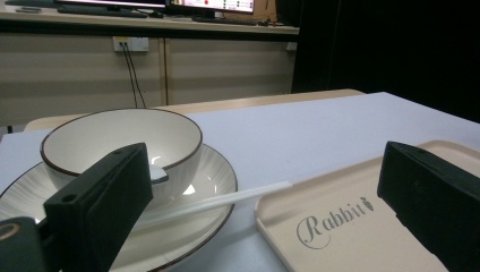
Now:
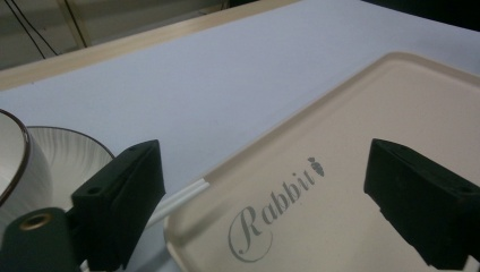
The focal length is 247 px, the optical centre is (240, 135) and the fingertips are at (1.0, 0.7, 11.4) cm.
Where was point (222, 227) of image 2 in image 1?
[292, 223]
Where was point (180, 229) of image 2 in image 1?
[263, 216]
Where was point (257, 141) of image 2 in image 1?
[321, 175]
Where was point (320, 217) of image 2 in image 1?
[369, 236]
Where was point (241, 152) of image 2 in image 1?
[309, 180]
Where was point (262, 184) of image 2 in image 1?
[323, 205]
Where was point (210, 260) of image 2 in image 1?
[283, 239]
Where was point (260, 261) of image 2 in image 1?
[320, 250]
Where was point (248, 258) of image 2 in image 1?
[311, 246]
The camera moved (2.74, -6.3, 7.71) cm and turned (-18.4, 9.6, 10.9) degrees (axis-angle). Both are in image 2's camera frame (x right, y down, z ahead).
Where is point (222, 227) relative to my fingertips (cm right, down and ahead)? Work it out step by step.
In image 1: (292, 223)
Lens distortion: small
With the camera's turn undone = (292, 223) rotated by (18.4, -9.6, -10.9) degrees = (255, 133)
Disparity in y = 133 − 227 = -94 px
Pixels from centre = 133 − 135 = -2 px
Depth = (focal length × move down − pixels from centre × move ahead) ÷ disparity = (247 × (-6.3) − (-2) × 7.71) ÷ (-94) = (-1556.1 − (-15.42)) ÷ (-94) = -1540.68 ÷ (-94) = 16.4 cm
Right of the camera = (x − centre x) × depth ÷ focal length = (222 − 240) × 16.4 ÷ 247 = -1.2 cm
Down from the camera = (y − centre y) × depth ÷ focal length = (227 − 135) × 16.4 ÷ 247 = 6.1 cm
From the fingertips = (right, down, depth) − fingertips = (-1.2, 6.1, 16.4) − (1.0, 0.7, 11.4) = (-2.2, 5.4, 5.0) cm
Between the fingers? no
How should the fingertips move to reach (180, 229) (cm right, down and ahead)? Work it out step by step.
In image 1: (263, 216)
Lens distortion: small
With the camera's turn undone = (263, 216) rotated by (18.4, -9.6, -10.9) degrees = (228, 132)
Disparity in y = 132 − 229 = -97 px
Pixels from centre = 132 − 135 = -3 px
Depth = (focal length × move down − pixels from centre × move ahead) ÷ disparity = (247 × (-6.3) − (-3) × 7.71) ÷ (-97) = (-1556.1 − (-23.13)) ÷ (-97) = -1532.97 ÷ (-97) = 15.8 cm
Right of the camera = (x − centre x) × depth ÷ focal length = (180 − 240) × 15.8 ÷ 247 = -3.8 cm
Down from the camera = (y − centre y) × depth ÷ focal length = (229 − 135) × 15.8 ÷ 247 = 6.0 cm
From the fingertips = (right, down, depth) − fingertips = (-3.8, 6.0, 15.8) − (1.0, 0.7, 11.4) = (-4.8, 5.3, 4.4) cm
Between the fingers? no
